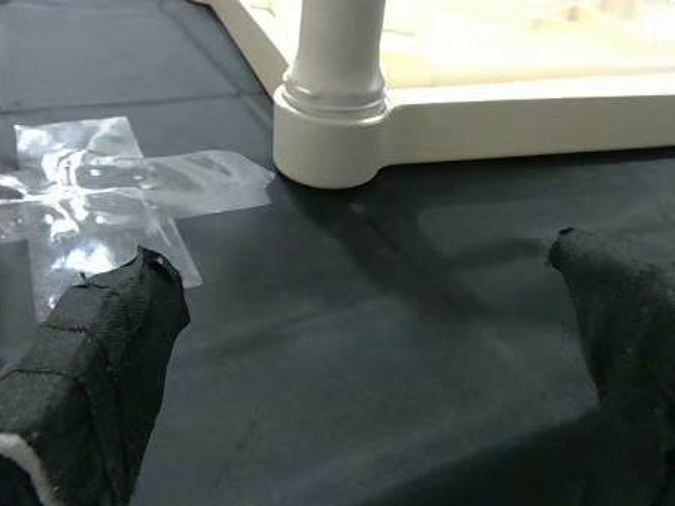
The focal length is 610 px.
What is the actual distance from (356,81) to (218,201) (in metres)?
0.07

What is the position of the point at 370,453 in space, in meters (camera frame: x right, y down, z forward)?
(0.008, 0.051, 0.157)

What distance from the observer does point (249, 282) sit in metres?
0.20

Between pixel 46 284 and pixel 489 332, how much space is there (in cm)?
14.4

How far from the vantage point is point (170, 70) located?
1.151 feet

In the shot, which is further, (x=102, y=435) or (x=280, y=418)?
(x=280, y=418)

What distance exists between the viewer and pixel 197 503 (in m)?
0.14

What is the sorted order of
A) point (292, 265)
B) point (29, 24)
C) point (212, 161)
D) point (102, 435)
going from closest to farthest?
point (102, 435), point (292, 265), point (212, 161), point (29, 24)

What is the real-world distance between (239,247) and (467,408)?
97 mm

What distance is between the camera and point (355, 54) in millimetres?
234

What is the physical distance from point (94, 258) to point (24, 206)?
4.5 centimetres

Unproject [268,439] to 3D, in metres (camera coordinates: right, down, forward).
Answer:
(-0.018, 0.047, 0.157)

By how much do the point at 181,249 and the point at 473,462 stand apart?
120 millimetres

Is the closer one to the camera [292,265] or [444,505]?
[444,505]

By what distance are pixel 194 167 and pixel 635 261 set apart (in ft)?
0.68

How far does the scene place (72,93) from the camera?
311 millimetres

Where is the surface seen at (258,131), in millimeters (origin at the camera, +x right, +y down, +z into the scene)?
(-40, -61, 295)

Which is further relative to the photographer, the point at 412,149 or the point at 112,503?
the point at 412,149

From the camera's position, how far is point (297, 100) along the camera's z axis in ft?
0.80

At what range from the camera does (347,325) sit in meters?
0.19

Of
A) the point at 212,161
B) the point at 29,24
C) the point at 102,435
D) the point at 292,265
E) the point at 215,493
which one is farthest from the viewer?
the point at 29,24

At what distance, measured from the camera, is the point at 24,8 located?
1.378ft

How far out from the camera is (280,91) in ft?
0.83
